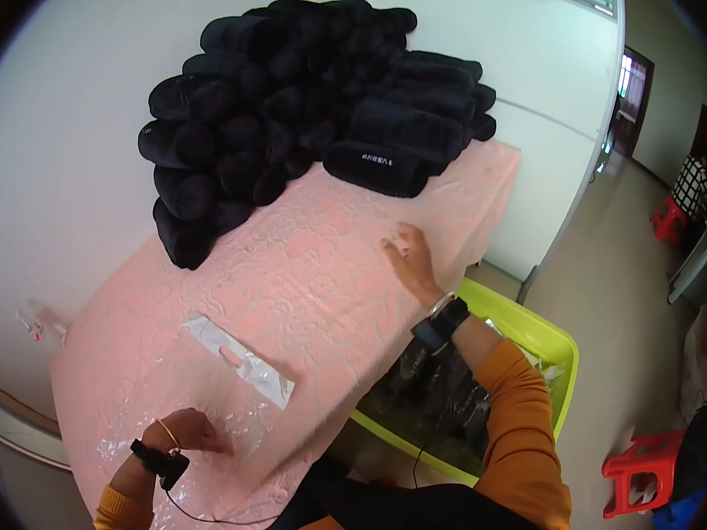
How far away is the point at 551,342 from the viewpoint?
0.708 m

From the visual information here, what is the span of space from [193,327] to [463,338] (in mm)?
506

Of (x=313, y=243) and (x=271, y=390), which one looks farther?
(x=313, y=243)

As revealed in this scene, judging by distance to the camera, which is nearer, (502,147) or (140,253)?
(140,253)

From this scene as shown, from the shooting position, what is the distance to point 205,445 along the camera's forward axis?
0.314 metres

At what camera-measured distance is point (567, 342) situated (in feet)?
2.137

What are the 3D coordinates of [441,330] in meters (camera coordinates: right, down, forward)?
(0.130, 0.096, 0.379)

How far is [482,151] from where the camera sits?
82.5 centimetres

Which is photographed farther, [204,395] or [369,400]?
[369,400]

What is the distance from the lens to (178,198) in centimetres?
49.0

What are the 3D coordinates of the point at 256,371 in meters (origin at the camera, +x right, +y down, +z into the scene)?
(-0.167, 0.181, 0.419)

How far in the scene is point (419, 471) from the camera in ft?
2.591

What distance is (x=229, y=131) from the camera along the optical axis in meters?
0.519

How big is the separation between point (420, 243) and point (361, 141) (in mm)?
402

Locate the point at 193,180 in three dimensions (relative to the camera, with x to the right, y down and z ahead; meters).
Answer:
(-0.354, -0.192, 0.505)

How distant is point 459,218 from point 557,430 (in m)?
0.664

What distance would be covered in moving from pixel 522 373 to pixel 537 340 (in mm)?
658

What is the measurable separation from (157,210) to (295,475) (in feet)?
2.543

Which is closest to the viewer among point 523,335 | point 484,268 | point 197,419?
point 197,419

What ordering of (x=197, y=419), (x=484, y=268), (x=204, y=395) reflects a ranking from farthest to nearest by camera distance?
(x=484, y=268) > (x=204, y=395) > (x=197, y=419)

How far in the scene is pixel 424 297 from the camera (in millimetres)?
404

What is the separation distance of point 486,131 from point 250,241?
879 millimetres

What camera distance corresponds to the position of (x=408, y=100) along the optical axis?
2.240ft
